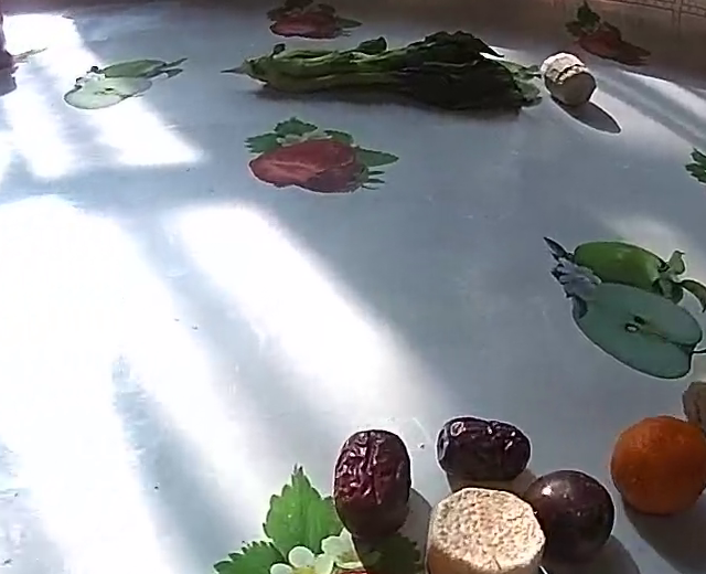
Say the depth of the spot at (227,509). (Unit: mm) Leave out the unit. 186
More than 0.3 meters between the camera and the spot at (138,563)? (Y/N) N
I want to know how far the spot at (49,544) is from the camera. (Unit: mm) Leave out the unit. 173
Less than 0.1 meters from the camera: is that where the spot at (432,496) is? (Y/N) N
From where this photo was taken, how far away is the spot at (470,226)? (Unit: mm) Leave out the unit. 307
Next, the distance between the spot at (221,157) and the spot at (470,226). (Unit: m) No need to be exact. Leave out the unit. 0.14
